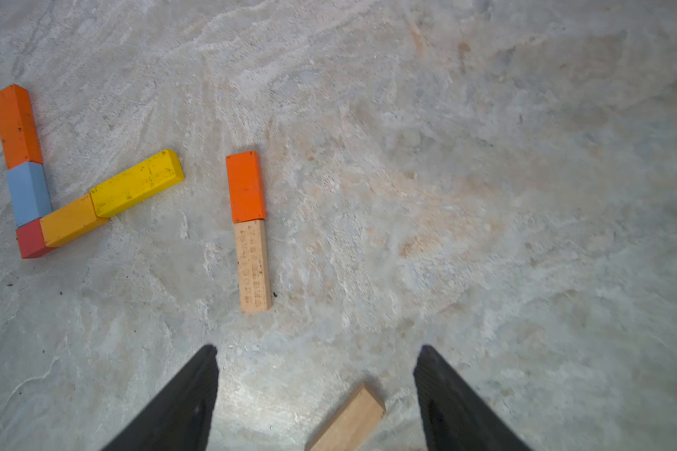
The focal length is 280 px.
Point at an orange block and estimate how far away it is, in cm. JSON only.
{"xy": [12, 101], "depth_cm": 30.4}
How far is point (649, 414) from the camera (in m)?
0.21
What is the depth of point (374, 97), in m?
0.27
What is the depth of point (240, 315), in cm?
26.1
